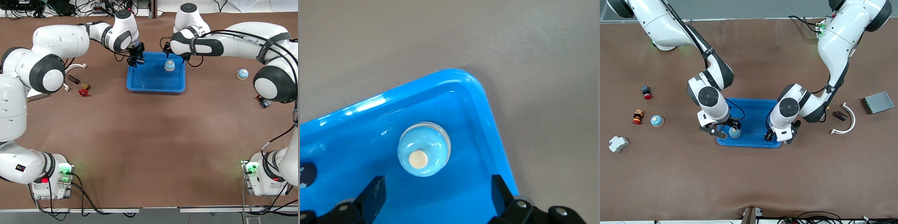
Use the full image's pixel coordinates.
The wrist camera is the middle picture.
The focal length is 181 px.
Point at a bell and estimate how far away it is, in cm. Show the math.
Position in the image: (424, 149)
Edge pixels: (402, 166), (446, 131)
Span in the image = √((446 − 402)² + (166 − 131)²) = 56 px
Real span ≈ 6.2 cm
Distance from the camera = focal length × real span / span in the image = 181 × 6.2 / 56 = 20.0 cm
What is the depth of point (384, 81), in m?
0.223
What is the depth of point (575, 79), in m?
0.208
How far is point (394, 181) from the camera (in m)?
0.241
